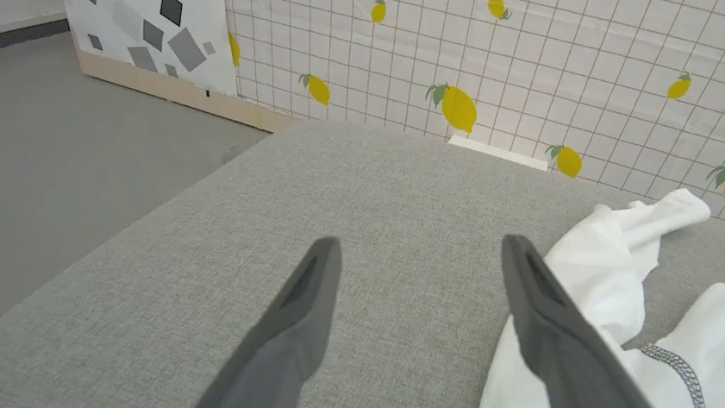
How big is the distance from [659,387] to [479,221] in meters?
0.163

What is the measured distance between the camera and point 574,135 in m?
0.843

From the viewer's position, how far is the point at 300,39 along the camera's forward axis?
1.000 m

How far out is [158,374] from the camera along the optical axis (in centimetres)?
20.7

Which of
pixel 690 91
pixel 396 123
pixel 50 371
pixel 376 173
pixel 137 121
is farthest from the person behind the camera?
pixel 137 121

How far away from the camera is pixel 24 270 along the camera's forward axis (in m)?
0.776

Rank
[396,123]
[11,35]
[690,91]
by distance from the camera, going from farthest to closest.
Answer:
[11,35] > [396,123] > [690,91]

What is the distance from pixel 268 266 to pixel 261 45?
90.4 cm

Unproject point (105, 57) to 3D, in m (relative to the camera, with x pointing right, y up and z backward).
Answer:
(-0.735, 0.421, -1.289)

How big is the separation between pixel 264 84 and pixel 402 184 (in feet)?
2.765

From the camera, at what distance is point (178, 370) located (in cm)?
20.9

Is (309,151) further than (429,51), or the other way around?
(429,51)

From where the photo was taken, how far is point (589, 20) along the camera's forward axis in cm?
73.5

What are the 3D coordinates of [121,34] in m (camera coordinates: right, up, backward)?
(-0.648, 0.460, -1.214)

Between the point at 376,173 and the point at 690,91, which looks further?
the point at 690,91

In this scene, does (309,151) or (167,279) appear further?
(309,151)

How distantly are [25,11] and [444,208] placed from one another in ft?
6.063

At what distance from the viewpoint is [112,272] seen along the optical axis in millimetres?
263

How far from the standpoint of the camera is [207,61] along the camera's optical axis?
1.143 metres

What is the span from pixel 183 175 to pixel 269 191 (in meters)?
0.756

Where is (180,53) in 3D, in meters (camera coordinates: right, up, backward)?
(-0.472, 0.394, -1.164)

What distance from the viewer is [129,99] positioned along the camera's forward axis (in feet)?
4.279

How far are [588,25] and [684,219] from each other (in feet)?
1.818
